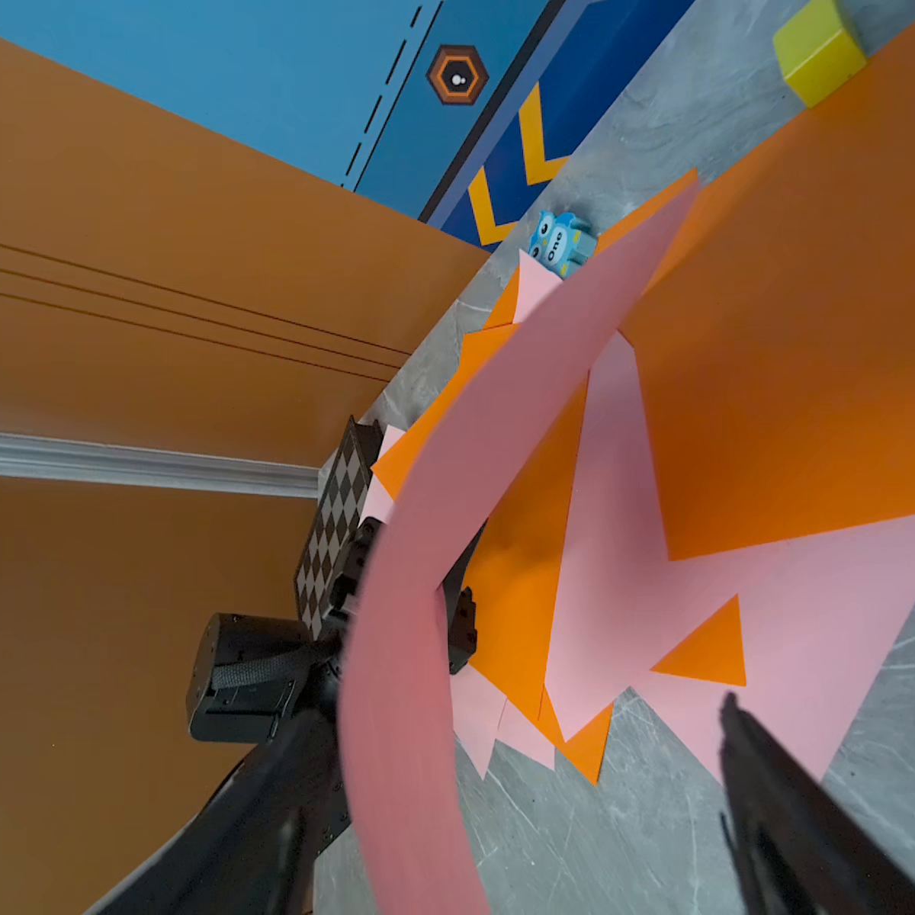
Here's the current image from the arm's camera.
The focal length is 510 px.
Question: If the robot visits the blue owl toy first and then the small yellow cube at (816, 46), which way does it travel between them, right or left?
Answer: right

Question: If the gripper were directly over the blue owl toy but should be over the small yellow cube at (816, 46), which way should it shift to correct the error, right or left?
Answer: right

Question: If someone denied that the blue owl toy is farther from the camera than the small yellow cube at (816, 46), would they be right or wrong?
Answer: wrong

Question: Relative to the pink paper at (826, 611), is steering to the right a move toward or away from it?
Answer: toward

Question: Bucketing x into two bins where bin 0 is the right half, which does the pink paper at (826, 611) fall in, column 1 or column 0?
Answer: column 0

